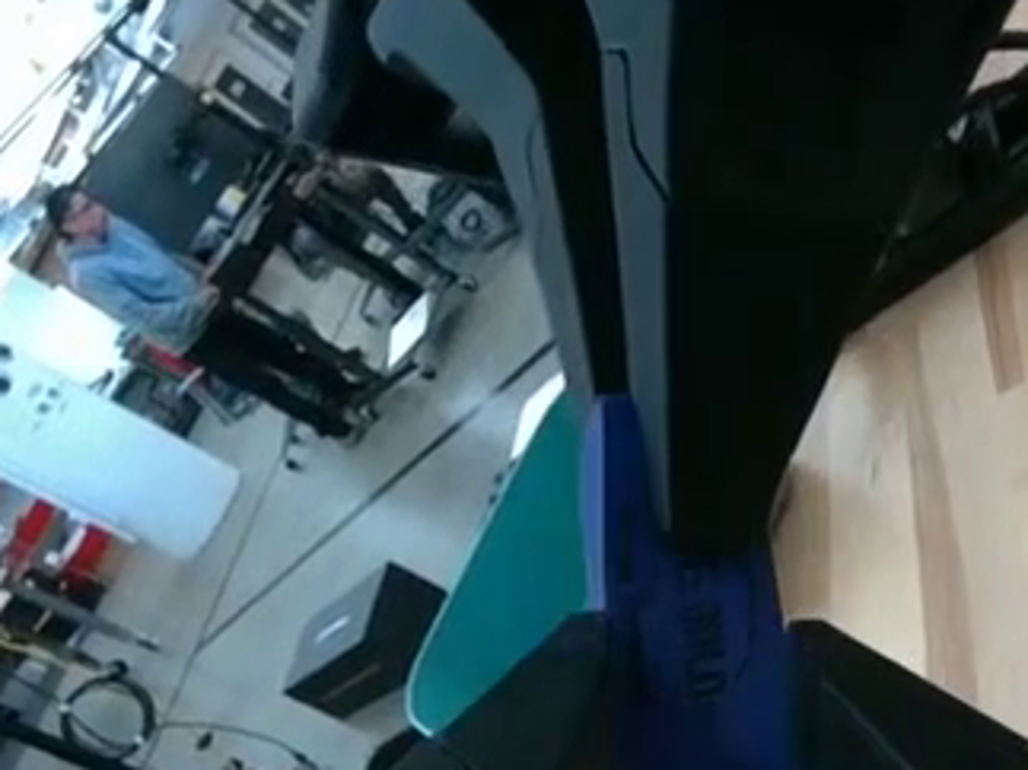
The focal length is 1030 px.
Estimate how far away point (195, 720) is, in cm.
423.0
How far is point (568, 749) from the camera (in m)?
0.075
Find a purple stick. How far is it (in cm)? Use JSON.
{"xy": [698, 730], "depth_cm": 10.3}
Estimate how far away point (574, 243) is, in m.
0.126
